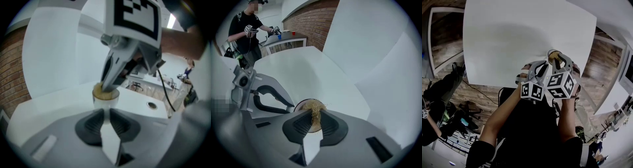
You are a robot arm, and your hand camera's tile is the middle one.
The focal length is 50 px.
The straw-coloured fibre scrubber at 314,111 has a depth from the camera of 99 millimeters.
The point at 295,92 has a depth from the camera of 215 millimeters.
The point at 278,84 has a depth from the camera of 107 millimeters.
